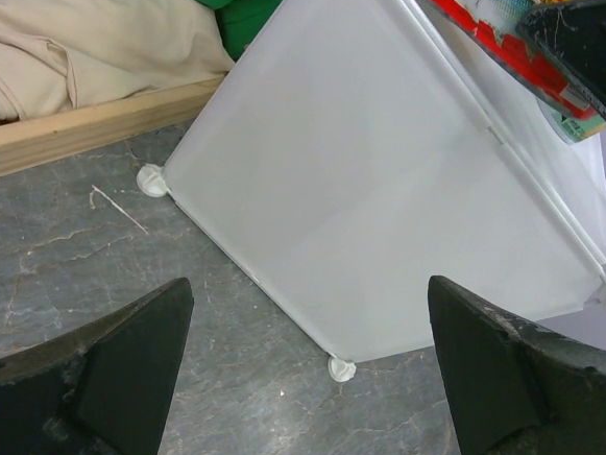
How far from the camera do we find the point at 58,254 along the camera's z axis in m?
0.36

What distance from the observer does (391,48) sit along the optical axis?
25.0 centimetres

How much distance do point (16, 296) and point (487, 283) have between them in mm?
376

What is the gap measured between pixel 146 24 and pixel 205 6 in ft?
0.26

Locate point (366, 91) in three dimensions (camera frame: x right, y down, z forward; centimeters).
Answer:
(4.3, -9.1, 27.2)

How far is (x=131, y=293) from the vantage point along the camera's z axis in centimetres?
38.1

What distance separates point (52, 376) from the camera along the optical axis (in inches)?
2.99

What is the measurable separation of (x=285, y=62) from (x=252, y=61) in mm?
27

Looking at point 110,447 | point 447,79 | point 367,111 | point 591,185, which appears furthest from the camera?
point 591,185

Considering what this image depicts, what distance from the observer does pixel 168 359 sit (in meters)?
0.13

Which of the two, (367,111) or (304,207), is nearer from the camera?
(367,111)

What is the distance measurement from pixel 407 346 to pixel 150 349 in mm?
338

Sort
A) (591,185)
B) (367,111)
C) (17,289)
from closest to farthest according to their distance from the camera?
1. (367,111)
2. (17,289)
3. (591,185)

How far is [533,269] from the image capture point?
0.962ft

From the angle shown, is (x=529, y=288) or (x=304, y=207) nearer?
(x=529, y=288)

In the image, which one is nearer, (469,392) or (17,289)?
(469,392)

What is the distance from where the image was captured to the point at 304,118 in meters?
0.31

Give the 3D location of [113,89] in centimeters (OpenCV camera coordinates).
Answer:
(-17.9, -13.1, 38.9)

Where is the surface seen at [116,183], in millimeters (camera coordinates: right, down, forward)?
(-188, -45, 415)

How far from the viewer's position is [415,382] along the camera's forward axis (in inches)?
22.12

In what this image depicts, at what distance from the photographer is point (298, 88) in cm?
29.3

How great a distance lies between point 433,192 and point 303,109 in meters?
0.11
